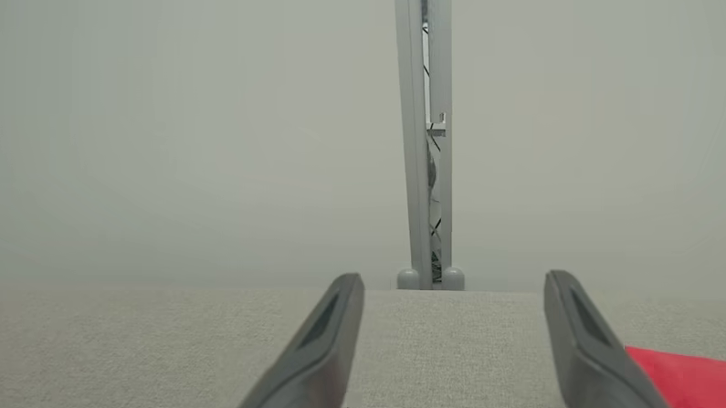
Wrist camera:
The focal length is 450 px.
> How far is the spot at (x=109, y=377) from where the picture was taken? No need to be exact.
Roughly 38 cm from the viewpoint.
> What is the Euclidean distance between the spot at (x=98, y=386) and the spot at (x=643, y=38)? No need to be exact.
About 72 cm, straight-line.
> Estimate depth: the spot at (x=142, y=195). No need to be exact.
83 cm, roughly.
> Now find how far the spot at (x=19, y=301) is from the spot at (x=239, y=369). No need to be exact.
~34 cm
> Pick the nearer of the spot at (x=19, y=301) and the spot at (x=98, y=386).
The spot at (x=98, y=386) is closer to the camera.
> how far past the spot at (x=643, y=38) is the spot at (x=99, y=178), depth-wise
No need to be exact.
About 26 cm further away.
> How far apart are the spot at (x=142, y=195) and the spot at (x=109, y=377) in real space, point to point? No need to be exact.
About 51 cm.
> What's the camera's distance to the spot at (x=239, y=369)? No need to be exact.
Approximately 36 cm.
